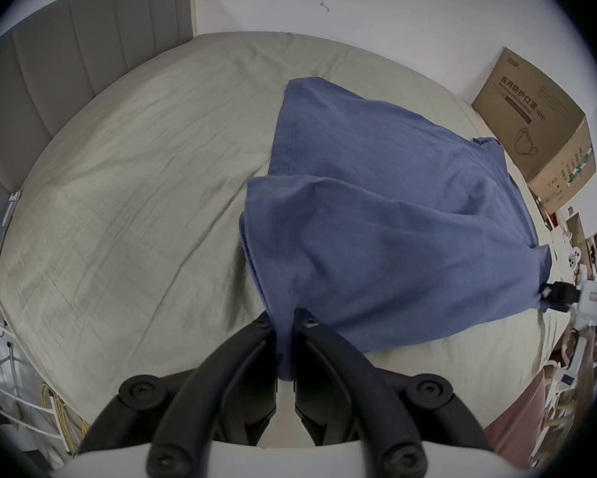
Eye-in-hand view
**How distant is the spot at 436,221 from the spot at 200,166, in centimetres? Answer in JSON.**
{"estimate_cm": 23.2}

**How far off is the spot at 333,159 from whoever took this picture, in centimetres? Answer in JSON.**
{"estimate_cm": 18.5}

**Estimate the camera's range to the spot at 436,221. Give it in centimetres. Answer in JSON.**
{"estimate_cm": 16.5}

